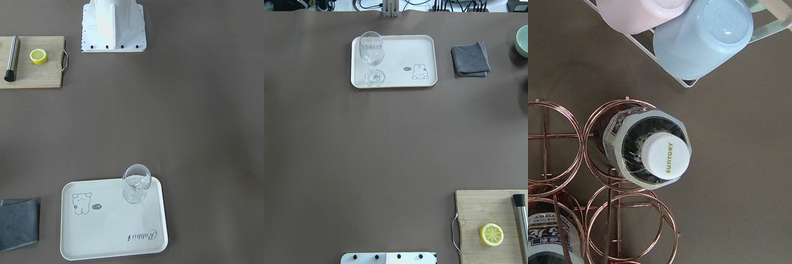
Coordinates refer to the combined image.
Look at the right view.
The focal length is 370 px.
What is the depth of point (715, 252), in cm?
47.1
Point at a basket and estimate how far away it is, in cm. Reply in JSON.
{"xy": [533, 149], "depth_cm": 44.7}
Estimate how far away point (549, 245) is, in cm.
29.5
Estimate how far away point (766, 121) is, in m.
0.489
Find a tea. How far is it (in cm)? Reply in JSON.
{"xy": [649, 144], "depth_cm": 26.0}
